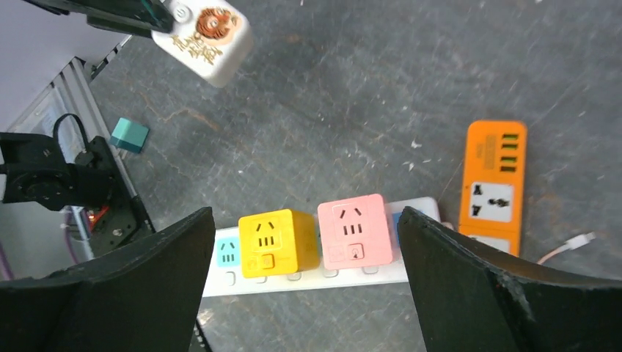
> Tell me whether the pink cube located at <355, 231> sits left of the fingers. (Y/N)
N.
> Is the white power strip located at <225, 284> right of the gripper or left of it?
left
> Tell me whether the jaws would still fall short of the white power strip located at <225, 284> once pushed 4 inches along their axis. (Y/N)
N.
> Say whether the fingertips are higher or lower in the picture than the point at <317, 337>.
Higher.
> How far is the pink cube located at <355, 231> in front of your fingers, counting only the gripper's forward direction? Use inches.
2.1
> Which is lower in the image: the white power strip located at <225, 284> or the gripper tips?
The white power strip located at <225, 284>.
